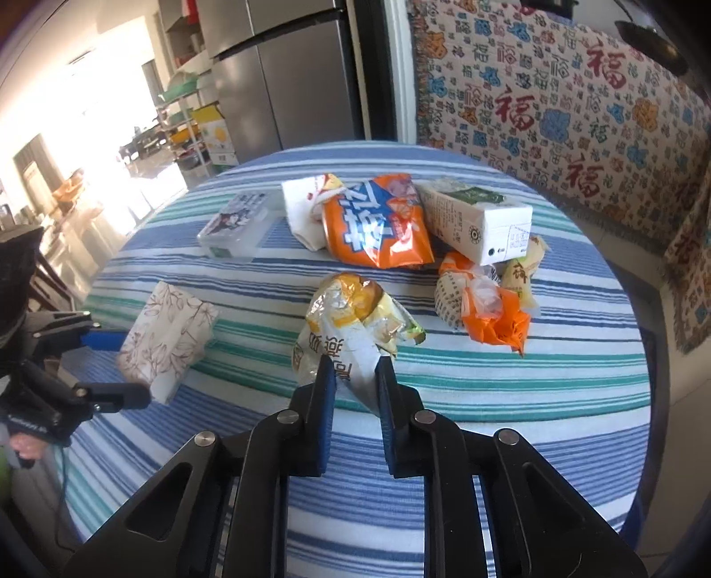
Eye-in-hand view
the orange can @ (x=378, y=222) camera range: 19.5 centimetres
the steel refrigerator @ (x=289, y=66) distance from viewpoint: 73.0 centimetres
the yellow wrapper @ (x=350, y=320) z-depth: 12.3 centimetres
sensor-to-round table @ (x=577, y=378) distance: 13.5 centimetres
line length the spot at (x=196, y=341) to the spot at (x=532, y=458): 19.3 centimetres
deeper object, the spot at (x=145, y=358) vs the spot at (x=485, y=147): the spot at (x=485, y=147)
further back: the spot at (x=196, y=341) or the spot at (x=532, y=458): the spot at (x=196, y=341)
